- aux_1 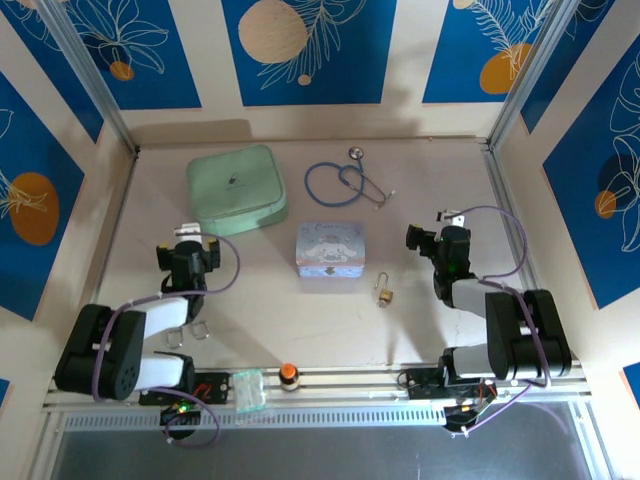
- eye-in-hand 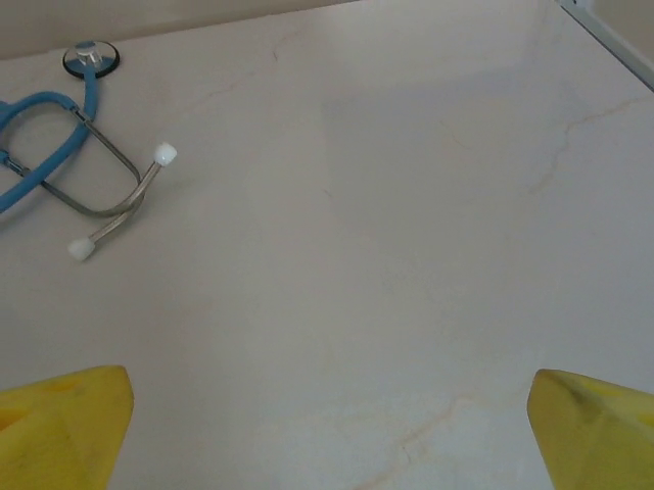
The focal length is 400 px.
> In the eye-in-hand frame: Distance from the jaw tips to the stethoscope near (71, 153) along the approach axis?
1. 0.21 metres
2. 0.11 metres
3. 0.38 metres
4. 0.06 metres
1.
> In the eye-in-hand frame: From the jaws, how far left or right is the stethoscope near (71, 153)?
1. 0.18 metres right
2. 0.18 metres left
2.
